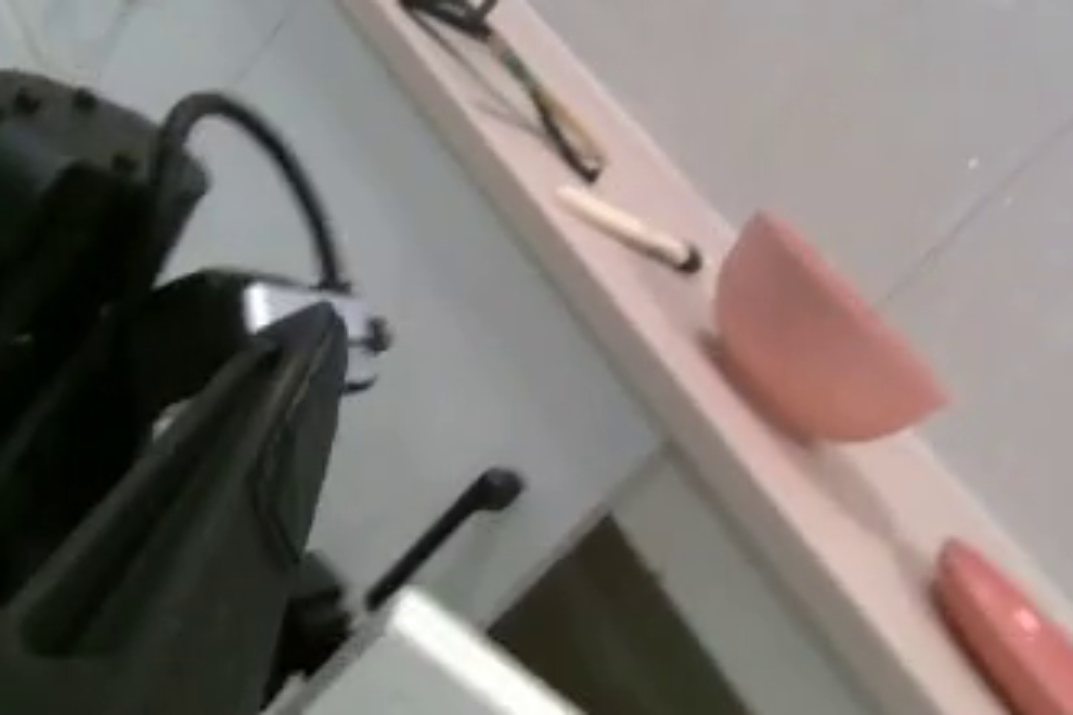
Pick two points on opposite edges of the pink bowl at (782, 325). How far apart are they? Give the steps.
Physical span ≈ 12.5 cm
Opposite edges: (722, 265), (892, 435)
Span in the image = sqrt((892 - 722)^2 + (435 - 265)^2) = 240 px
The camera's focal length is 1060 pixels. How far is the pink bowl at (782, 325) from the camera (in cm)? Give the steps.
Distance = focal length * physical span / span in the image = 1060 * 12.5 / 240 = 55.2 cm
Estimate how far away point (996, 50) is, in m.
1.056
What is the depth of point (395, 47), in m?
0.598
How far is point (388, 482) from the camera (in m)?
0.549
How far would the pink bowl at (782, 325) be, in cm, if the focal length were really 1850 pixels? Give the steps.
Distance = focal length * physical span / span in the image = 1850 * 12.5 / 240 = 96.4 cm
